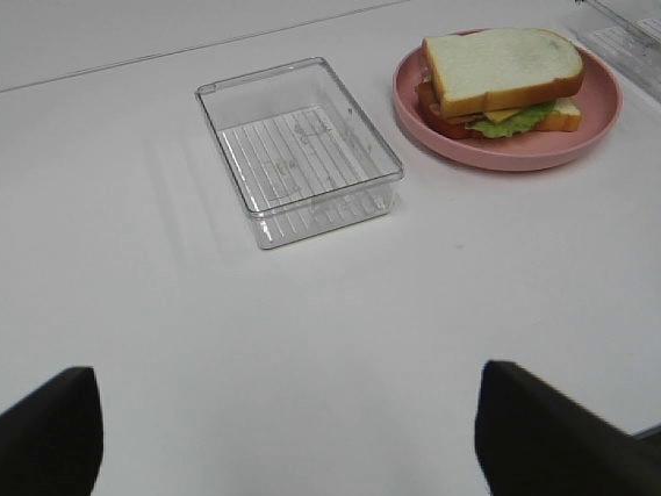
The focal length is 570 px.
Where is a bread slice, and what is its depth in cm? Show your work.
Pixel: (507, 66)
Edges: (432, 78), (580, 55)
Size in the image = sqrt((580 - 432)^2 + (78 - 55)^2) = 150 px
Physical size ≈ 13.3 cm
Depth = focal length * physical size / size in the image = 570 * 13.3 / 150 = 50.5 cm
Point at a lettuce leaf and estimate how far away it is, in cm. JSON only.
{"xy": [533, 115], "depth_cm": 52.7}
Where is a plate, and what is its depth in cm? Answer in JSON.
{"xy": [533, 150], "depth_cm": 52.9}
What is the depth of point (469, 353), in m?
0.402
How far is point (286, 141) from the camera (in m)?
0.569
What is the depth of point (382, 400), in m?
0.382
